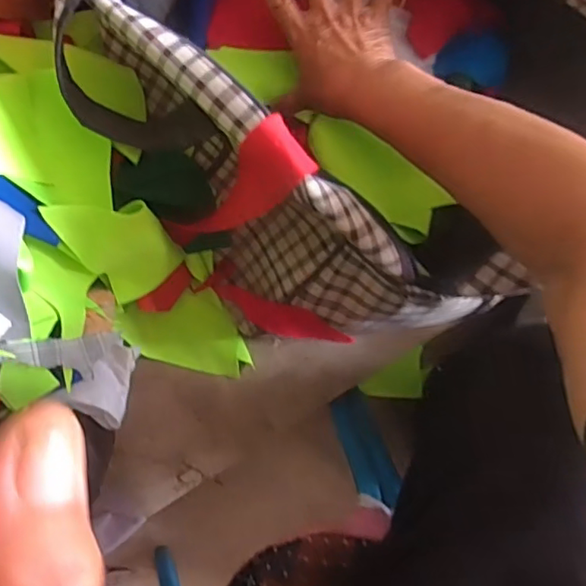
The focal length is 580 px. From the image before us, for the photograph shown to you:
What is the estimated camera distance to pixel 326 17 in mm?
480

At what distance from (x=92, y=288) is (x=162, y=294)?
0.252 feet

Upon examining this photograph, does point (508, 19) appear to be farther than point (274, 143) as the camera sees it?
Yes

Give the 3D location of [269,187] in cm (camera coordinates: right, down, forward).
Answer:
(-2.0, -7.3, 40.3)

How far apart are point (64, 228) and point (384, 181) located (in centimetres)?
31.3

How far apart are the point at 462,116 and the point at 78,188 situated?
29.0 centimetres

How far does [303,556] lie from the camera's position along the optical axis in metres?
0.494

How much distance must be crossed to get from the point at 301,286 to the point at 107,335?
17.4cm

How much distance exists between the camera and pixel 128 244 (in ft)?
1.566

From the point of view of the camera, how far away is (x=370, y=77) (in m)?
0.449

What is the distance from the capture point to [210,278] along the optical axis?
1.867ft

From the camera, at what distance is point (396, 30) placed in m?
0.563

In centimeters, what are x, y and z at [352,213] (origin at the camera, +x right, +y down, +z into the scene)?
(3.6, -5.5, 41.7)

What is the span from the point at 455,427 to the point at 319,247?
0.169m

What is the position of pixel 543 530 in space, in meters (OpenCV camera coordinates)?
(0.136, 0.136, 0.371)

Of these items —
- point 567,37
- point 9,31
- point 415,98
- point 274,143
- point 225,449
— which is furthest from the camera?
point 225,449

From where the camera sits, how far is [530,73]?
0.552 m

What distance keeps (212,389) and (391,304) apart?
0.774ft

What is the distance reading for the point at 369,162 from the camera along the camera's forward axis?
0.587 m

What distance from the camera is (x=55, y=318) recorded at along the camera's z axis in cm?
44.5

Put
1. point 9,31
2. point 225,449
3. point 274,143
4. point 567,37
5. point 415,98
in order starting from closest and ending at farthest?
point 274,143, point 415,98, point 9,31, point 567,37, point 225,449

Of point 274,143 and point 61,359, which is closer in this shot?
point 274,143

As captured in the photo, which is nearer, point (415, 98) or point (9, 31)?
point (415, 98)
